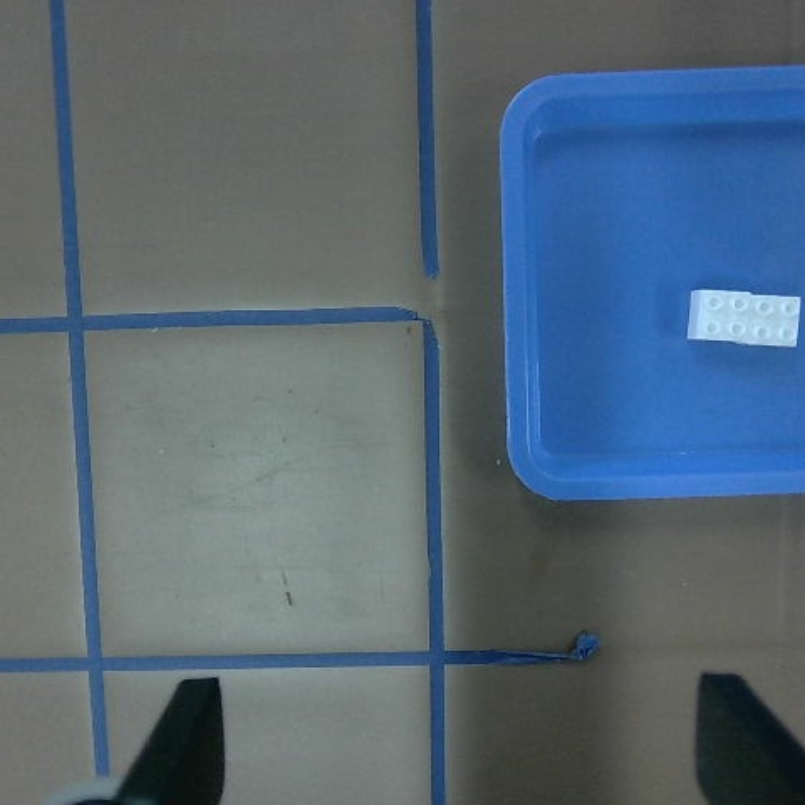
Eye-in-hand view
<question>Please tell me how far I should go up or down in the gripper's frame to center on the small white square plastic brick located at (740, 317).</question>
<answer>Up 7.5 cm</answer>
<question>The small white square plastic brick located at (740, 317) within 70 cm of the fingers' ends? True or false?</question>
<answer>True</answer>
